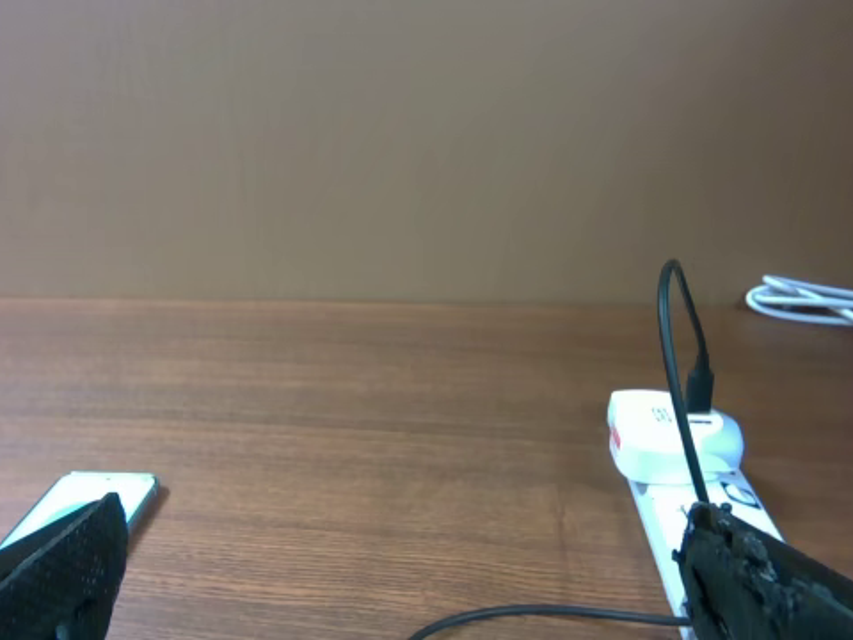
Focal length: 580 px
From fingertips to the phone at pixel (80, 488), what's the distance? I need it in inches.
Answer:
Looks like 14 in.
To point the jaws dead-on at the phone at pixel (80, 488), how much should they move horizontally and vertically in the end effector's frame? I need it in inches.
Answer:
Go 8 in left and 7 in down.
